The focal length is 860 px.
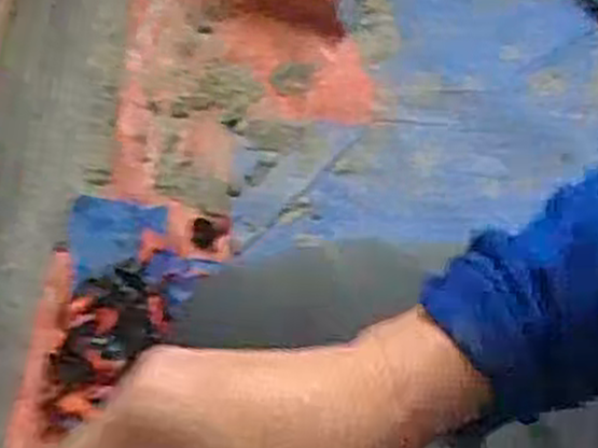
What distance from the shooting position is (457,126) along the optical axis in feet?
3.31

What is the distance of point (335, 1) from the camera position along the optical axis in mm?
1097

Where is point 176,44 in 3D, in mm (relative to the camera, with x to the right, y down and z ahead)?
(-156, -231, 1107)

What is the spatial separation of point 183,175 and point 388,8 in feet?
1.21

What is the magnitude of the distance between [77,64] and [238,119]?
193mm

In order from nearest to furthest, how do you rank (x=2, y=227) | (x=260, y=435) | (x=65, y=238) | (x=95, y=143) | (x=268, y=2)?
1. (x=260, y=435)
2. (x=2, y=227)
3. (x=65, y=238)
4. (x=95, y=143)
5. (x=268, y=2)

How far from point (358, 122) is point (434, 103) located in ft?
0.32

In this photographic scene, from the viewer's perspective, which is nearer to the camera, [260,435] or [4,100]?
[260,435]

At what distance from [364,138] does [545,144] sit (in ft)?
0.70

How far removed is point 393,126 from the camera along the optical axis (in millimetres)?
1012

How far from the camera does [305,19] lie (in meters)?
1.10

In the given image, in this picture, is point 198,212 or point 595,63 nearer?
point 198,212

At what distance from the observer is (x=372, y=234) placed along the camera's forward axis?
0.93m

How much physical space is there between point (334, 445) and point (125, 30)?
35.37 inches

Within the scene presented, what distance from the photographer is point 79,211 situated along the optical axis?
2.950 ft

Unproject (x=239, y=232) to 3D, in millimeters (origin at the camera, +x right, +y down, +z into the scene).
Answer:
(-62, 7, 933)

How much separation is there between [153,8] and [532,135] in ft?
1.66

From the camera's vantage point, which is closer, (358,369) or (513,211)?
(358,369)

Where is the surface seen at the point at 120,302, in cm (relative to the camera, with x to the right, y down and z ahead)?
(-16.9, 7.3, 86.0)

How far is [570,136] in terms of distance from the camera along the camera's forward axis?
992 mm

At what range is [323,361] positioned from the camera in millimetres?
316

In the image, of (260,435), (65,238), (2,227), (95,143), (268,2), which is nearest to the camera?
(260,435)

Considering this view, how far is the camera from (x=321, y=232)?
36.63 inches
